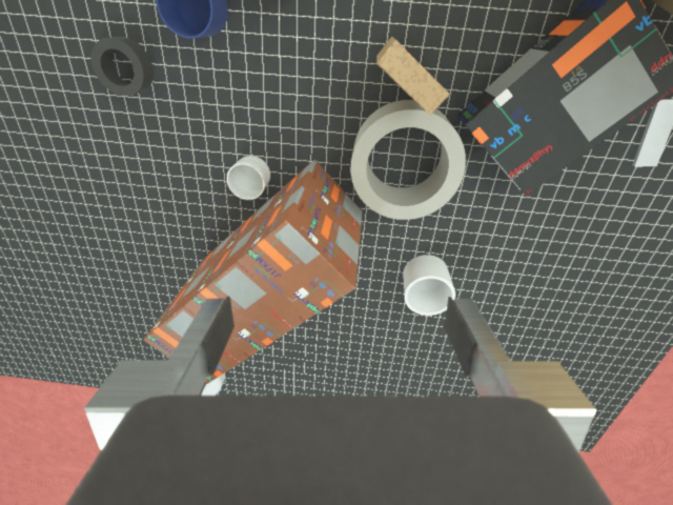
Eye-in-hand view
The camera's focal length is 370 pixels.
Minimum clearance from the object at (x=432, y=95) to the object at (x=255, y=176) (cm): 15.6
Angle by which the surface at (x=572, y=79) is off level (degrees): 0
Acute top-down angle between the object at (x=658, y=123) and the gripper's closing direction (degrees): 86
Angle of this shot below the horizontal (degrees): 58
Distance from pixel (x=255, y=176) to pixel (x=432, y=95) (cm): 21.3
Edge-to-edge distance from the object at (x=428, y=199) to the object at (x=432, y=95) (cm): 0.4
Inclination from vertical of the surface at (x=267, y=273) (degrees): 90
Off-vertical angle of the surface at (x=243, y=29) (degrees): 90
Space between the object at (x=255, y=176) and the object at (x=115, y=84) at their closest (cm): 11.0
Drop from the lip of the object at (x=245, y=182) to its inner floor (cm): 2.2
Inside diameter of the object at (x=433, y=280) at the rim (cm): 5.1
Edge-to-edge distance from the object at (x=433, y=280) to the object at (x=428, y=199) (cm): 7.4
